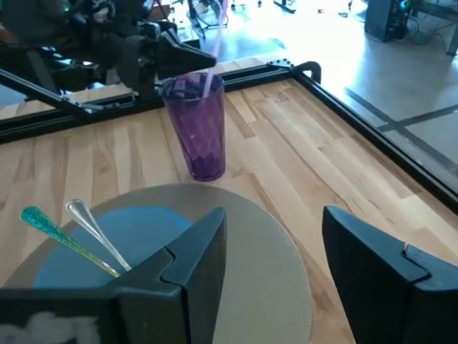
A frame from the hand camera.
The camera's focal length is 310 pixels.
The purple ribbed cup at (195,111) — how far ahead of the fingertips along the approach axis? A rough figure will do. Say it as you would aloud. Thirty-three centimetres
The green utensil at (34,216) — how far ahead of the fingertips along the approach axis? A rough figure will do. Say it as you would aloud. Twenty-one centimetres
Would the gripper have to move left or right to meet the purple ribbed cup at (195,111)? Left
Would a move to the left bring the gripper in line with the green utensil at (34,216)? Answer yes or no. Yes
